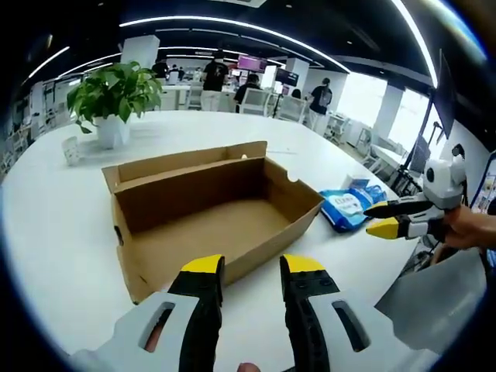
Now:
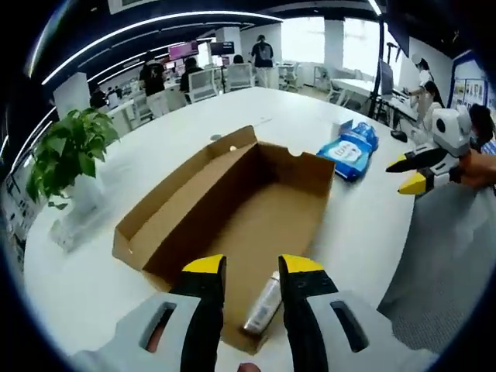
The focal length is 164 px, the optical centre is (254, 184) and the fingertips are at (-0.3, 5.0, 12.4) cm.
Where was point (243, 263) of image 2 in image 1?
[200, 246]
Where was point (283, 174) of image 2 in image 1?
[274, 194]
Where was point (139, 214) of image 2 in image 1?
[139, 168]
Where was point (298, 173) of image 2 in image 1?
[286, 197]
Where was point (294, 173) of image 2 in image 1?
[283, 197]
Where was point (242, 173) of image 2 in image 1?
[239, 176]
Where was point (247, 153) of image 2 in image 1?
[251, 160]
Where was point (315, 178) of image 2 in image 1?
[298, 207]
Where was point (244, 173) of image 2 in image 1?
[240, 177]
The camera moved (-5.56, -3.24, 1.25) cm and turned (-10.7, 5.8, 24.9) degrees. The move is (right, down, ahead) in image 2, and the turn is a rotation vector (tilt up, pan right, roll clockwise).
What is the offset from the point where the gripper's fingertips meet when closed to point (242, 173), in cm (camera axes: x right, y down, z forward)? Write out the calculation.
Same point in image 1: (239, 176)
Lens distortion: small
Corrected for the turn = (239, 176) rotated by (10.7, -5.8, -24.9) degrees = (213, 156)
Parallax in x = 213 - 242 = -29 px
Pixels from centre = 213 - 254 = -41 px
Depth = (focal length * move right - pixels from centre * move ahead) / parallax = (164 * (-5.56) - (-41) * 1.25) / (-29) = (-911.84 - (-51.25)) / (-29) = -860.59 / (-29) = 29.7 cm
Right of the camera = (x - centre x) * depth / focal length = (242 - 254) * 29.7 / 164 = -2.2 cm
Down from the camera = (y - centre y) * depth / focal length = (173 - 184) * 29.7 / 164 = -2.0 cm
From the fingertips = (right, down, depth) - fingertips = (-2.2, -2.0, 29.7) - (-0.3, 5.0, 12.4) = (-1.9, -7.0, 17.3) cm
Between the fingers? no
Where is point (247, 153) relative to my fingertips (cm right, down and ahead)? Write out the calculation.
Same point in image 1: (251, 160)
Lens distortion: small
Corrected for the turn = (251, 160) rotated by (10.7, -5.8, -24.9) degrees = (217, 135)
Parallax in x = 217 - 247 = -30 px
Pixels from centre = 217 - 254 = -37 px
Depth = (focal length * move right - pixels from centre * move ahead) / parallax = (164 * (-5.56) - (-37) * 1.25) / (-30) = (-911.84 - (-46.25)) / (-30) = -865.59 / (-30) = 28.9 cm
Right of the camera = (x - centre x) * depth / focal length = (247 - 254) * 28.9 / 164 = -1.2 cm
Down from the camera = (y - centre y) * depth / focal length = (153 - 184) * 28.9 / 164 = -5.5 cm
From the fingertips = (right, down, depth) - fingertips = (-1.2, -5.5, 28.9) - (-0.3, 5.0, 12.4) = (-0.9, -10.5, 16.5) cm
Between the fingers? no
